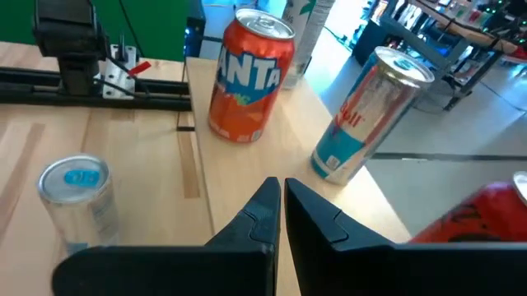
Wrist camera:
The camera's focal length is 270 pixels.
Question: Is the orange Fanta can at (246, 74) positioned on the right or on the left of the slim blue-and-silver can at (371, 115), as seen in the image?
Answer: left

Question: Is the slim blue-and-silver can at (371, 115) skinnier than 2.4cm? Yes or no?
Answer: no

